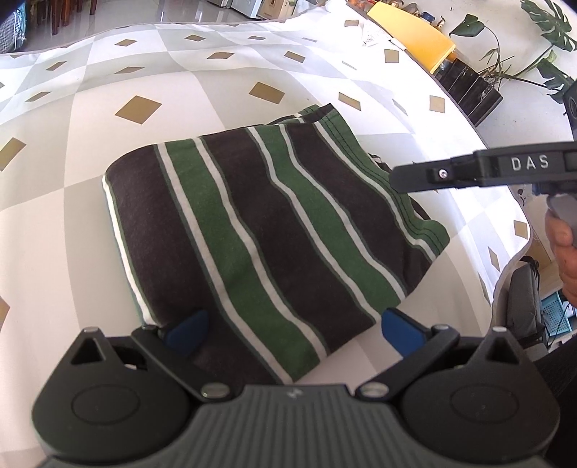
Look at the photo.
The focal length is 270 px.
The point at [494, 280] to the striped garment at [267, 230], how far in inches? Format: JSON
=> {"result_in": 17.3}
The yellow box at [414, 36] to the point at [176, 243], how far in inches? Format: JSON
=> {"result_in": 32.6}
The point at [474, 292] to the checked tablecloth at [72, 223], how far in inches? Format: JSON
=> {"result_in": 16.3}
The point at [232, 125] to the point at [483, 329], how far in inches? Format: JSON
=> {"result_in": 14.9}
The point at [399, 63] to the point at [405, 62], how far in inches? Format: JSON
=> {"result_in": 0.7}
Between the striped garment at [267, 230] and the yellow box at [414, 36], which is further from where the shot was taken? Format: JSON
=> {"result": "yellow box"}
The point at [232, 125] — depth in inches? Format: JSON
=> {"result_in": 10.3}
Does the checked tablecloth at [72, 223] or the point at [399, 63] sit farther from the camera? Format: JSON
=> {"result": "point at [399, 63]"}
